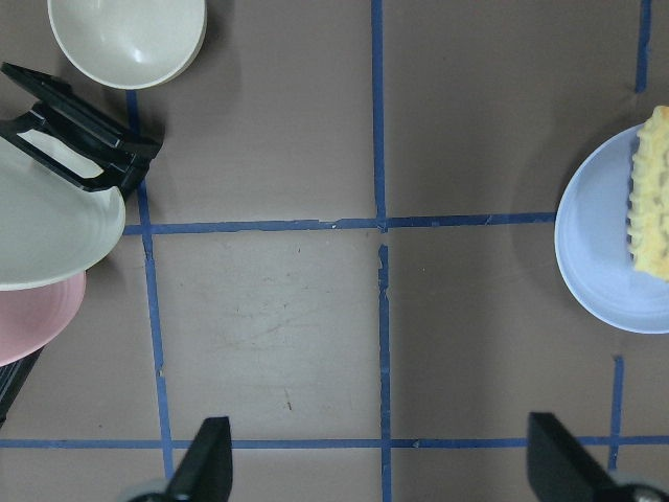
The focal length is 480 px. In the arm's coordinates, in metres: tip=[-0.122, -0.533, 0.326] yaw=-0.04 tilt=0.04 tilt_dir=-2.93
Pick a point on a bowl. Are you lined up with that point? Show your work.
Bowl: at (129, 44)
Spot straight below the gripper: (364, 268)
Error right in the picture ≈ -0.221 m
Error up in the picture ≈ 0.221 m
Picture right, in the arm's axes = (cos(yaw), sin(yaw)) = (cos(-0.04), sin(-0.04)) = (0.999, -0.040)
Picture up, in the arm's axes = (-sin(yaw), cos(yaw)) = (0.040, 0.999)
Move = error right × picture right + error up × picture up = -0.221 × (0.999, -0.040) + 0.221 × (0.040, 0.999) = (-0.212, 0.230) m
Goal = tip + move = (-0.122, -0.533) + (-0.212, 0.230) = (-0.334, -0.303) m
Length of the move = √((-0.212)² + 0.230²) = 0.313 m
Lined up (within 0.02 m)? 0.313 ≥ 0.02, so no
